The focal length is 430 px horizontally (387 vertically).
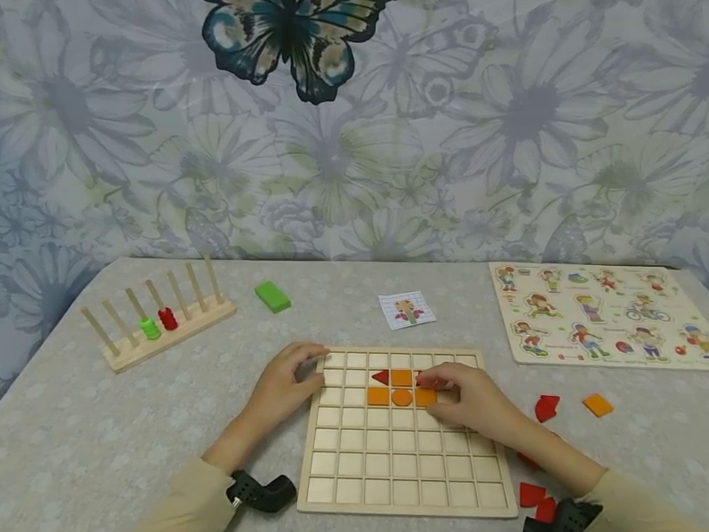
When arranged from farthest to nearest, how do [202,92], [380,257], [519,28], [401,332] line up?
[380,257] → [401,332] → [202,92] → [519,28]

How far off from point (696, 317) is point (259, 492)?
2.101ft

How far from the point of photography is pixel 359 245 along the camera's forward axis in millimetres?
727

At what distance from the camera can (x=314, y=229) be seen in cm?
72.1

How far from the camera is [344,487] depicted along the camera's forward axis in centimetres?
44.8

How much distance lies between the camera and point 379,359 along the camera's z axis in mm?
576

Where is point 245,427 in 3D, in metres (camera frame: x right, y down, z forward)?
(-0.115, 0.190, 0.458)

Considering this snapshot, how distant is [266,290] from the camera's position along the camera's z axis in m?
0.660

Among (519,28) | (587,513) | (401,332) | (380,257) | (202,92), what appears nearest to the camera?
(587,513)

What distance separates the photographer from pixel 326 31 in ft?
1.581

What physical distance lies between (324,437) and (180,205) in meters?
0.433

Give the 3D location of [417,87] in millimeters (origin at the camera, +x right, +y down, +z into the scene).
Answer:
(79, -250, 535)

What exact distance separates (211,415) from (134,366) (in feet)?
0.461

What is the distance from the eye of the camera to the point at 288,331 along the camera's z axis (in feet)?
2.020

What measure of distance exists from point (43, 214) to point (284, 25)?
447mm

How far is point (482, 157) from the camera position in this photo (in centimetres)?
59.2

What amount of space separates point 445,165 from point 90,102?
47.2cm

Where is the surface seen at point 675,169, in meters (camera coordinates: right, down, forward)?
(0.445, -0.150, 0.587)

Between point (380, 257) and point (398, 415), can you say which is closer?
point (398, 415)

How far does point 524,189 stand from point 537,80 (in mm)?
176

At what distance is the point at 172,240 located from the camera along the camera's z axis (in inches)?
28.52

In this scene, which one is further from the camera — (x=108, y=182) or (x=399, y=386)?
(x=108, y=182)

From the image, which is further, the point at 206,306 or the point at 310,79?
the point at 206,306
